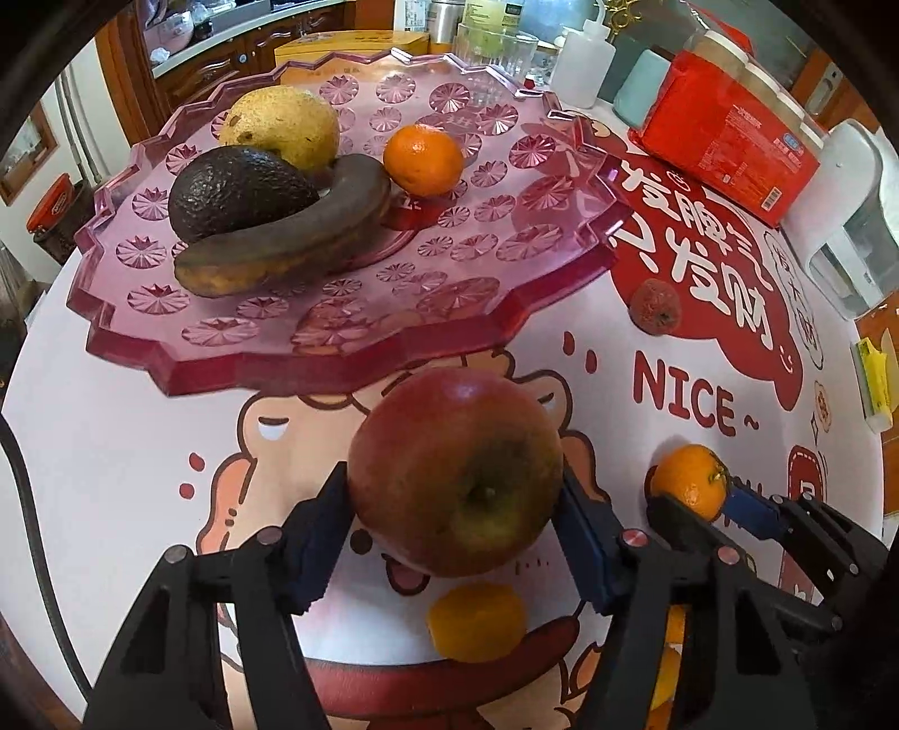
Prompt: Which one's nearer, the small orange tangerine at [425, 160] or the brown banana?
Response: The brown banana

